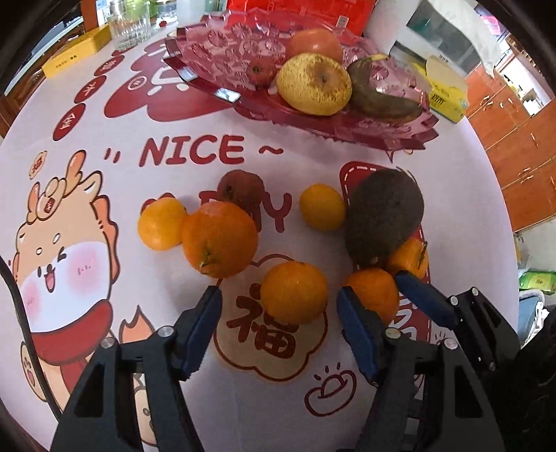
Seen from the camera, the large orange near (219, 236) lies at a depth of 4.3 in.
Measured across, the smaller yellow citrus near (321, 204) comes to 1.2 in.
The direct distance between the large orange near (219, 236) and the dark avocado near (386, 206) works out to 4.1 in.
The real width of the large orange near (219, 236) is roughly 1.7 in.
